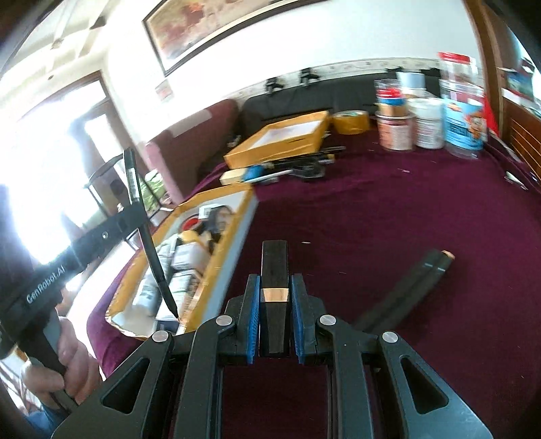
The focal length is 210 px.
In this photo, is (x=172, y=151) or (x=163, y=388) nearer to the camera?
(x=163, y=388)

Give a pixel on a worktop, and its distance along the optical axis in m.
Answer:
(389, 209), 0.261 m

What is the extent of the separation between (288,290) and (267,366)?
4.27 inches

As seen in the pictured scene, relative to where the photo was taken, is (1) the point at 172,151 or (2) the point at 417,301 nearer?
(2) the point at 417,301

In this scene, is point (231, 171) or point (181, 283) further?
point (231, 171)

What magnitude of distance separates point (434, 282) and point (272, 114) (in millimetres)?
1611

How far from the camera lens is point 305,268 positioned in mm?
239

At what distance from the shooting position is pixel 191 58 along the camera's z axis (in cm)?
145.9

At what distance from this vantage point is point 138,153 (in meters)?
2.653

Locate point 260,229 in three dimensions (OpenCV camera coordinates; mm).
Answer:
(-18, 1, 323)

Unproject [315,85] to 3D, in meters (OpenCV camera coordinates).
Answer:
(0.329, -1.064, 1.258)

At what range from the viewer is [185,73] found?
161.1 cm

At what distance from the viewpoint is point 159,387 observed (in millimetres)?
44

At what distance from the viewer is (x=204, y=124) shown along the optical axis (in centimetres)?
141.8

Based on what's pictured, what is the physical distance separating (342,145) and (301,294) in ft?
1.530

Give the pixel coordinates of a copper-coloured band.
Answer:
(275, 295)

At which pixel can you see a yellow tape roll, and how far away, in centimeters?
(350, 122), 48.6 centimeters

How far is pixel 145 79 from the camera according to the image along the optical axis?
1.748 m

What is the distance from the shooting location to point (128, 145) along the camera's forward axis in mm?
2485

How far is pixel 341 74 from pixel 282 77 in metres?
0.487
